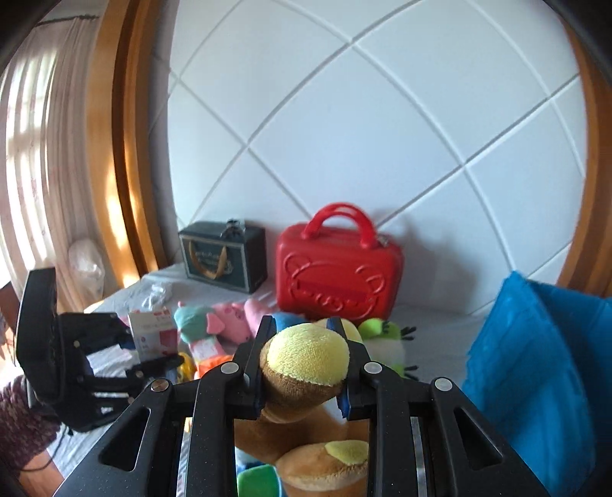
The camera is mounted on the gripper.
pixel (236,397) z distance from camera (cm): 7
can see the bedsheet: Y
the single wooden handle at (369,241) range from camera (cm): No single wooden handle in this image
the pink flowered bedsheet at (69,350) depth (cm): Not found
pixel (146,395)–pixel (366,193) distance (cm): 62
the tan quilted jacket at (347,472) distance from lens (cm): Not in the image
